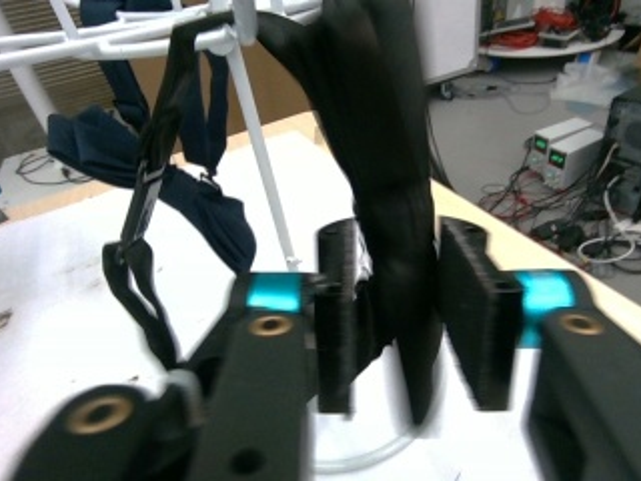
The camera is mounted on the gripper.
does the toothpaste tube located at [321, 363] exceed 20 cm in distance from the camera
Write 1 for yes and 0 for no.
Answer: toothpaste tube not found
What's the camera depth reading for the surface at [393, 319], in cm? Digits only.
Answer: 9.1
Check which of the strap located at [389, 229] and the surface at [61, 253] is farther from the camera.
Answer: surface at [61, 253]
Camera-to-surface at [593, 185] range, in cm? Digits only.
Answer: 136.8
